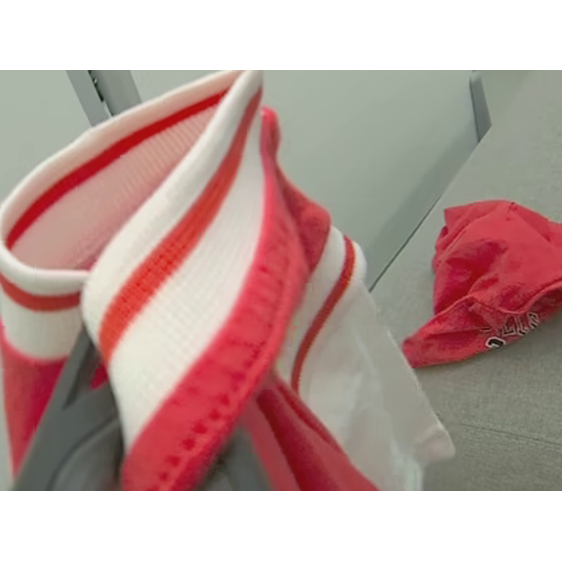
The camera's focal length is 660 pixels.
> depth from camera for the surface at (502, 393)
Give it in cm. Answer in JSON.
{"value_cm": 60.5}
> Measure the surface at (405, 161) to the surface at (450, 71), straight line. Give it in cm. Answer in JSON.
{"value_cm": 26.6}
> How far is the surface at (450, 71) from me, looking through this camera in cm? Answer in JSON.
{"value_cm": 144.6}
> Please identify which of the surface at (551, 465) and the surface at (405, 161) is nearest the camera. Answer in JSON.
{"value": "surface at (551, 465)"}
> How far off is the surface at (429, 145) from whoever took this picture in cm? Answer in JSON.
{"value_cm": 139.8}
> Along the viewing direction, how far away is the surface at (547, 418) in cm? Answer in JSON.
{"value_cm": 57.9}
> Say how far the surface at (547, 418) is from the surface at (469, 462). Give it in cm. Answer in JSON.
{"value_cm": 7.1}
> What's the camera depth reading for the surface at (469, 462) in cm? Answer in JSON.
{"value_cm": 59.9}
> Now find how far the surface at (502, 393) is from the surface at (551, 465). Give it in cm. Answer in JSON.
{"value_cm": 6.7}
